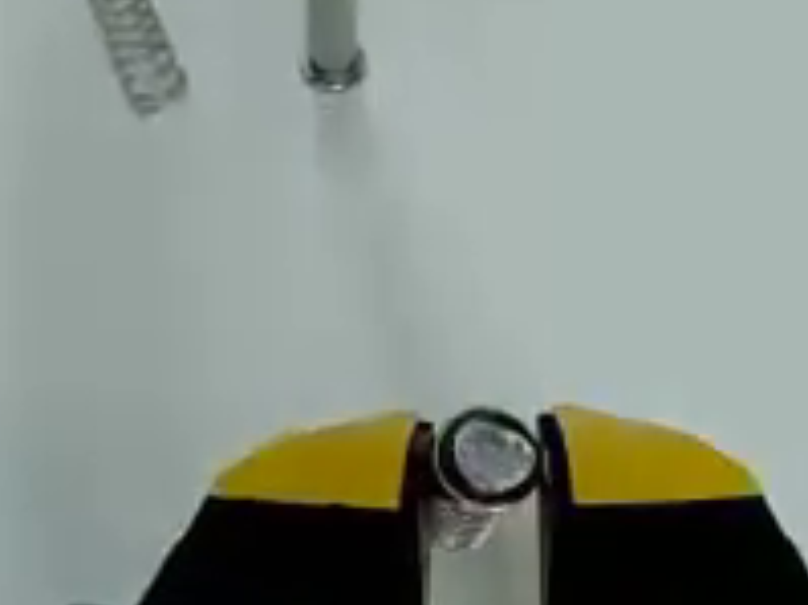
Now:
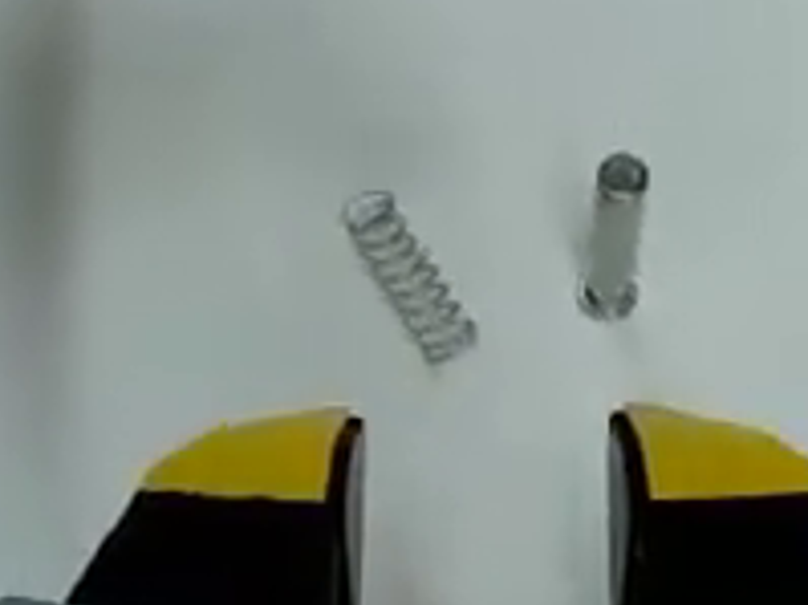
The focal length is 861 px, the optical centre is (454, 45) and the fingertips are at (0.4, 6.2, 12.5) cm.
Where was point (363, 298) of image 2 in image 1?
[86, 48]
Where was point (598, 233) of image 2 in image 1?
out of view
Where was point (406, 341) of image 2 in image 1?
[118, 90]
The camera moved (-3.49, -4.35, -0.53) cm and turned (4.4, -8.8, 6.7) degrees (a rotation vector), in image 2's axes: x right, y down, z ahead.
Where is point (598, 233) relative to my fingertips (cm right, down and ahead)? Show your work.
Match in image 1: out of view, so can't triangulate
Depth ≈ 19.3 cm
Right of the camera = (x - centre x) · depth / focal length = (598 - 454) · 19.3 / 861 = 3.2 cm
Down from the camera = (y - centre y) · depth / focal length = (233 - 45) · 19.3 / 861 = 4.2 cm
From the fingertips = (right, down, depth) - fingertips = (3.2, 4.2, 19.3) - (0.4, 6.2, 12.5) = (2.8, -2.0, 6.8) cm
Between the fingers? no
